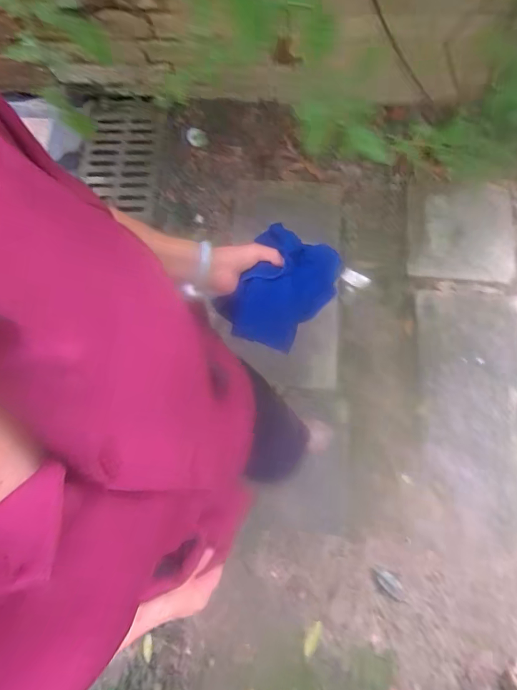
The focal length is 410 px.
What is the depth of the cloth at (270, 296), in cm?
60.7
